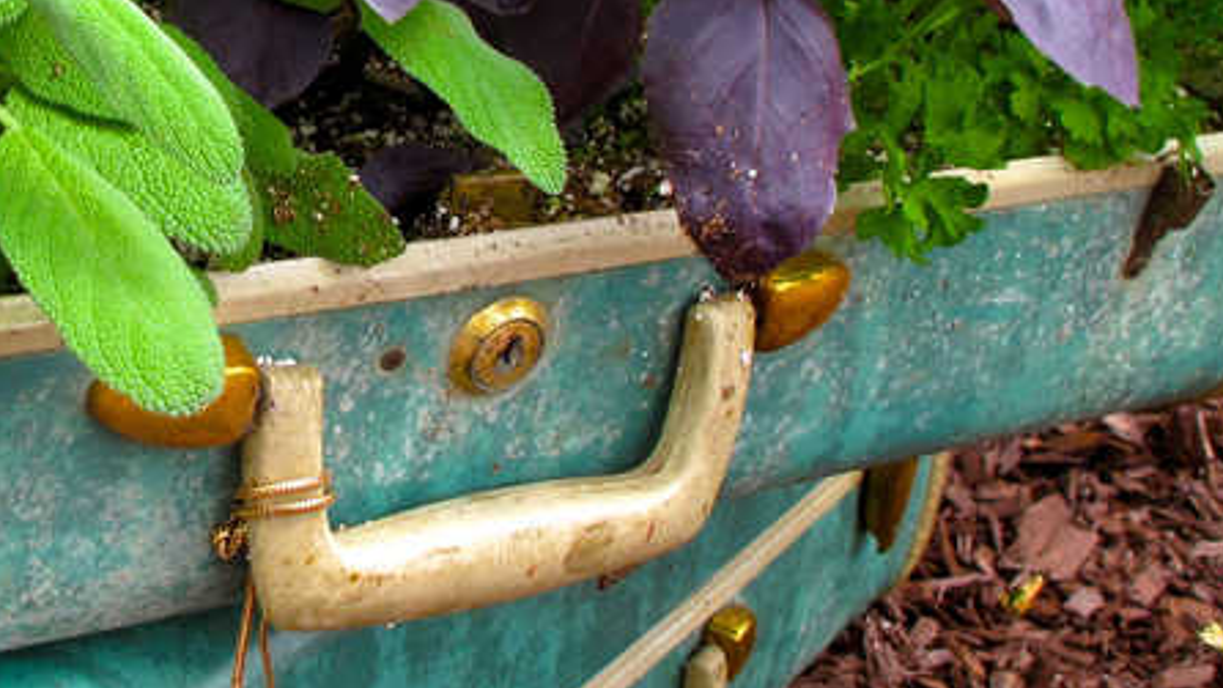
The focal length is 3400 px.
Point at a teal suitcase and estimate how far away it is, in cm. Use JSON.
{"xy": [100, 519], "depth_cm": 74.7}
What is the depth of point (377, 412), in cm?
77.9
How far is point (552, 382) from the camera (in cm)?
81.3
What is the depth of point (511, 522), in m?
0.79
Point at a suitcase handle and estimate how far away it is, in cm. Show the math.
Location: (492, 519)
Edges: (223, 546), (733, 442)
Apparent span = √((733 - 223)² + (546 - 442)²) = 520 px
Real span ≈ 12.0 cm
Distance = focal length × real span / apparent span = 3400 × 12.0 / 520 = 78.5 cm
